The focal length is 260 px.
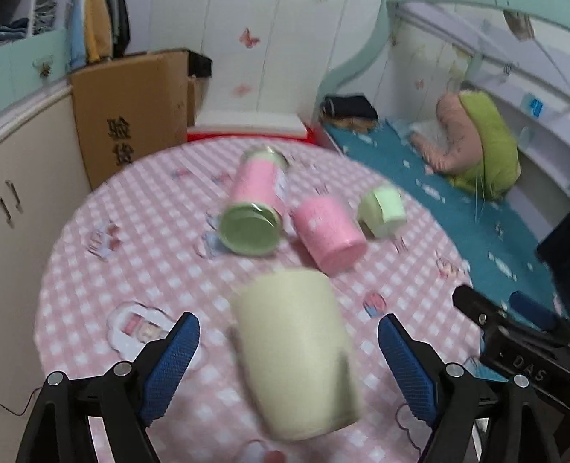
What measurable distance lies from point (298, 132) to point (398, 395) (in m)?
1.42

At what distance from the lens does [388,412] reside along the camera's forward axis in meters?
0.17

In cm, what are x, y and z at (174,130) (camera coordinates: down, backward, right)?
(-41.6, -95.0, -45.0)

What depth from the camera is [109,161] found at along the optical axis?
928 millimetres

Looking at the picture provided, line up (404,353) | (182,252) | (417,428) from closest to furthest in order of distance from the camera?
(404,353) → (417,428) → (182,252)

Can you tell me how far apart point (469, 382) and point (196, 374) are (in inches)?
7.45

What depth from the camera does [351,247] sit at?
0.25m

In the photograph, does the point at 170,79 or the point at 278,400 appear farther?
the point at 170,79

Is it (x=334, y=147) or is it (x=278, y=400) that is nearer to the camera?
(x=278, y=400)

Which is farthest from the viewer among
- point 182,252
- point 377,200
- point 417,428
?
point 377,200

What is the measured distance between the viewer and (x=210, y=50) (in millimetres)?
1246

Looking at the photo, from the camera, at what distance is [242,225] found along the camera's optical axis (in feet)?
0.82

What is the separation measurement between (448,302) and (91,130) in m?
1.24

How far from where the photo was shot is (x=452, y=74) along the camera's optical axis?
1450 mm

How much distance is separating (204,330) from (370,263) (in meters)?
0.20

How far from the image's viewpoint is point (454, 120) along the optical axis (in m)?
1.18

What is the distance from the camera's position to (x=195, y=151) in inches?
17.31

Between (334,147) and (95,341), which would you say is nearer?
(95,341)

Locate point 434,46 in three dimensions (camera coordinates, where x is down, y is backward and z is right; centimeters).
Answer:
(-134.8, -129.9, 105.4)

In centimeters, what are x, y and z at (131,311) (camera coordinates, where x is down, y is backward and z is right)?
(7.2, -20.6, -14.4)

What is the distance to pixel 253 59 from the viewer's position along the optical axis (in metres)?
1.34

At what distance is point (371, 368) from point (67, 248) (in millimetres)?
361

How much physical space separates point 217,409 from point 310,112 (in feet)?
5.83
